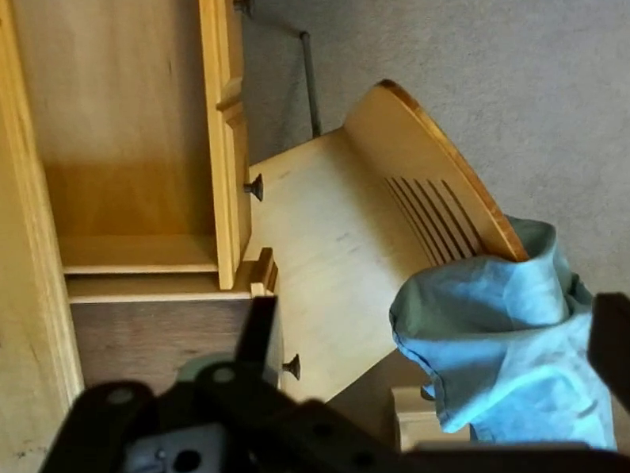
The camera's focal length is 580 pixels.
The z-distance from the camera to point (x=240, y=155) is 59.9cm.
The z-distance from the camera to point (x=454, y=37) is 118.8cm.
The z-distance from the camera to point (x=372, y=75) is 120.8cm.
